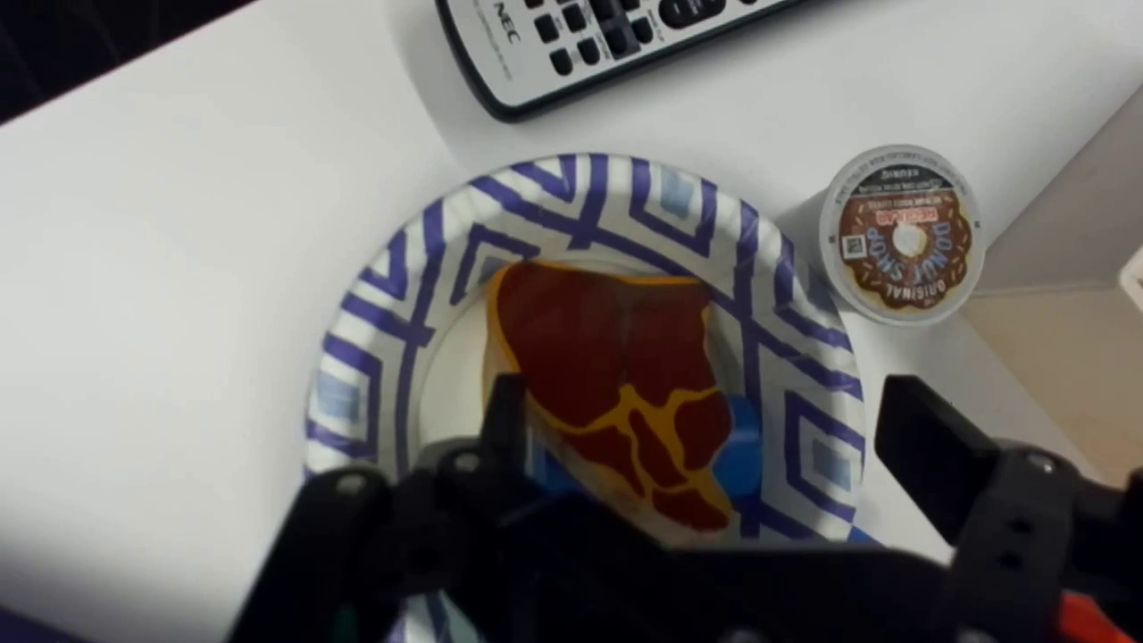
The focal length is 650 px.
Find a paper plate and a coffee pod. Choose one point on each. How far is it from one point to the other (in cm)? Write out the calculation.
Paper plate: at (613, 212), depth ≈ 18.7 cm
Coffee pod: at (903, 239), depth ≈ 18.1 cm
Difference across the image ≈ 8.0 cm
Depth difference = 18.7 − 18.1 = 0.6 cm
Distance = √(difference across the image² + depth difference²) = √(8.0² + 0.6²) = 8.0 cm
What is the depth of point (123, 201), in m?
0.191
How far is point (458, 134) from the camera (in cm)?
20.7
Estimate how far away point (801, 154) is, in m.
0.227
